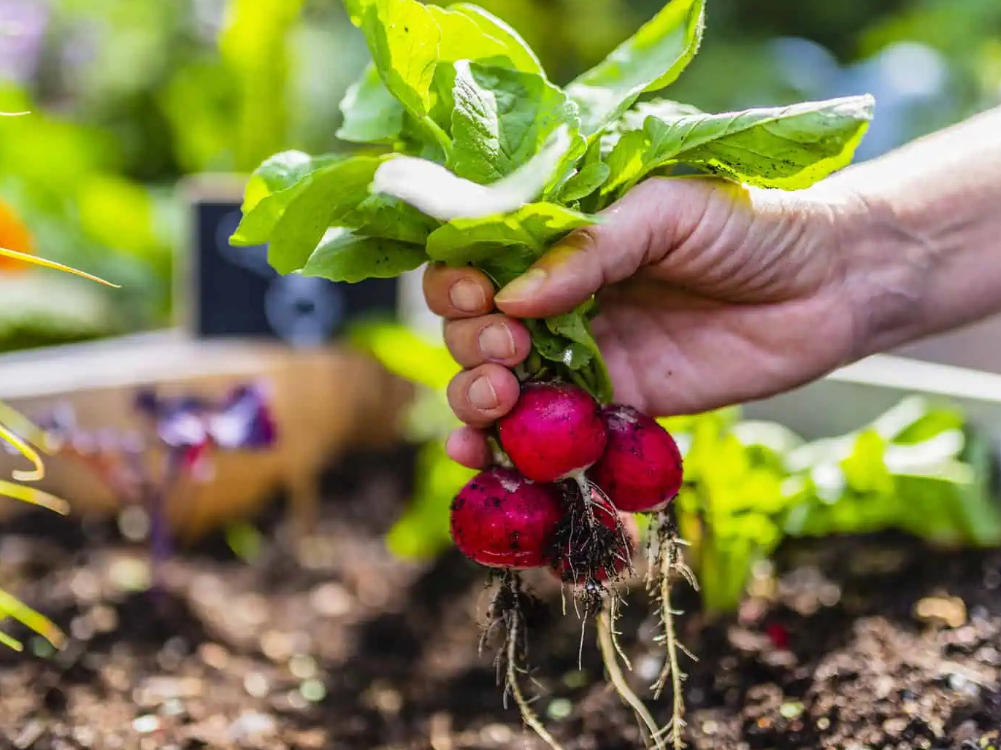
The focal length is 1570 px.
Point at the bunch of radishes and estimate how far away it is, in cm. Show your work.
Position in the image: (566, 486)
Edge pixels: (463, 553), (662, 427)
Apparent size = sqrt((662 - 463)^2 + (553 - 427)^2) = 236 px
Actual size: about 5.9 cm
Distance from the camera = focal length * actual size / apparent size = 1570 * 5.9 / 236 = 39.2 cm
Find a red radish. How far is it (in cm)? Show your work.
Position in the image: (506, 519)
Edge pixels: (452, 516), (561, 522)
Apparent size = sqrt((561 - 452)^2 + (522 - 516)^2) = 109 px
Actual size: about 2.7 cm
Distance from the camera = focal length * actual size / apparent size = 1570 * 2.7 / 109 = 38.9 cm
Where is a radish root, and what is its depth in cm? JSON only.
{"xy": [674, 670], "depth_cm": 39.9}
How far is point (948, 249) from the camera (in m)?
0.462
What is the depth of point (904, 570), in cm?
50.6
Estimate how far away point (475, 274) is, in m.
0.380
